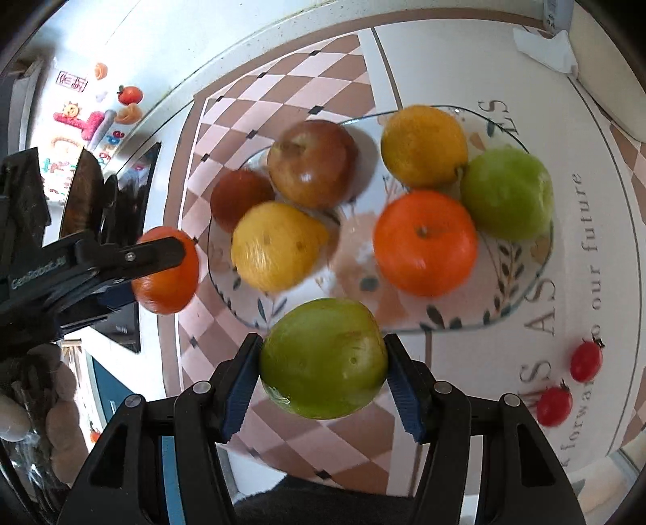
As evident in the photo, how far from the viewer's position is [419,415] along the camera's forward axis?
0.198ft

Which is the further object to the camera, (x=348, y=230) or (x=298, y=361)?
(x=348, y=230)

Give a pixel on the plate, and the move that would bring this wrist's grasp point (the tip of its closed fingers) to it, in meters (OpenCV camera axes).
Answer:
(517, 299), offset (0.115, -0.022, -0.016)

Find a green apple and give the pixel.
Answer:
[323,360]

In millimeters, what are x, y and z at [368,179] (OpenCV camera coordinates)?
(37, -74, 182)

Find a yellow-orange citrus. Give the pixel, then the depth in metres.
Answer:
(424, 145), 0.116 metres

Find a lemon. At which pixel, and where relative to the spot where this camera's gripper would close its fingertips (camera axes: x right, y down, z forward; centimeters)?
[275, 246], offset (-2.8, -5.2, 1.4)

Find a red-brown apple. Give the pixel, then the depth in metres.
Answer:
[313, 164], 0.140 metres

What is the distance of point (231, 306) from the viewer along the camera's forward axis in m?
0.20

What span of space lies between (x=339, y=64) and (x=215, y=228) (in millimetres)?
235

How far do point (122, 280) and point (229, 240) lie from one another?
127 mm

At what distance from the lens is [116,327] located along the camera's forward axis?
1.257ft

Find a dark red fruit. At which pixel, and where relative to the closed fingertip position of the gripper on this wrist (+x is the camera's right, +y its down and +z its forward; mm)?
(240,196), offset (-61, -95, 44)

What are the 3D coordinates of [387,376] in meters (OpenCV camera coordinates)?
(0.028, 0.042, 0.095)

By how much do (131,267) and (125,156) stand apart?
0.62m

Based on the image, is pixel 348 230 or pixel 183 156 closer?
pixel 348 230

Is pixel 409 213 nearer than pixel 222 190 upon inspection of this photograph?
Yes

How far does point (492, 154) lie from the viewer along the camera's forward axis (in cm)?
9.9

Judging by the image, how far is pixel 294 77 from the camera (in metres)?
0.24

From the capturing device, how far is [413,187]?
5.60 inches

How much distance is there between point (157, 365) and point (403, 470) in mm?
357

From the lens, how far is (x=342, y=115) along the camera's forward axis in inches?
8.08

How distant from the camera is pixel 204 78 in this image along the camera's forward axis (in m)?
0.30
